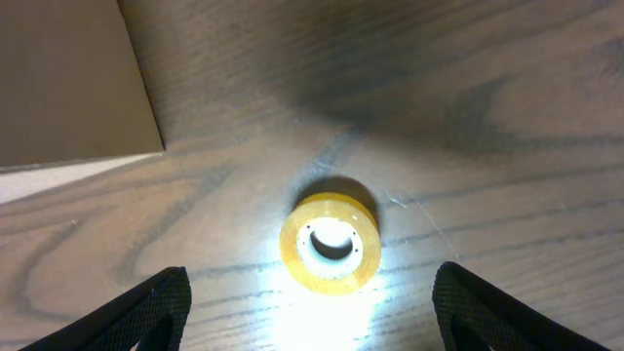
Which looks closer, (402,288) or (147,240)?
(402,288)

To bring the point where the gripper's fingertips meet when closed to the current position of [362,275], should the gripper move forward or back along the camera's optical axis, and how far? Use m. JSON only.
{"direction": "forward", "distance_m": 0.077}

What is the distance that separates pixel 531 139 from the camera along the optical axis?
0.539 ft

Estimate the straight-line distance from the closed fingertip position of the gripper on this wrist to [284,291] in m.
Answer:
0.11

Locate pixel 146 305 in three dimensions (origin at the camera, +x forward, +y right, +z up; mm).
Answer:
(72, -37, -30)

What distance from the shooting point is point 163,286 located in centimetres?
8.0

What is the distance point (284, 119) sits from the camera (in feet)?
0.61

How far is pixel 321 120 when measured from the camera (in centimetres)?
18.2

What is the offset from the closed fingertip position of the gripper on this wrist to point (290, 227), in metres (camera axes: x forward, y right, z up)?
(0.079, -0.010, 0.005)

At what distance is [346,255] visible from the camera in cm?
18.5

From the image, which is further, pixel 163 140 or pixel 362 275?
pixel 163 140

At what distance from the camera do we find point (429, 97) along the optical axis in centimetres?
17.0

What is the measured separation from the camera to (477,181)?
0.563ft

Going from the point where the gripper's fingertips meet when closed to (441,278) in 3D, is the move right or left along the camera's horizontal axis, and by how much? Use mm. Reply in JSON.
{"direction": "right", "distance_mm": 38}

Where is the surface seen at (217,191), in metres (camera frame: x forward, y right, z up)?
(0.198, -0.057, -0.011)

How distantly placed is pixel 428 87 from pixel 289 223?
0.11 meters

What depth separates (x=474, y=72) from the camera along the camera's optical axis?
16.5 cm

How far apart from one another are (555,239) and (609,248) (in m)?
0.03

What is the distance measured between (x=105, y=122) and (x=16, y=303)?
0.19 metres

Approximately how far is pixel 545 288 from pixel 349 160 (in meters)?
0.13

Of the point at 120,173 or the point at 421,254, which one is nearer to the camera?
the point at 421,254

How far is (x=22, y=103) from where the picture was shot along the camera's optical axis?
121 millimetres

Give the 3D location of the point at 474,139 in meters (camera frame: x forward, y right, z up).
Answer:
(0.169, 0.089, 0.018)

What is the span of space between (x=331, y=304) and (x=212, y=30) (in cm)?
18.0

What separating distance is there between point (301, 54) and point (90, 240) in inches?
7.56
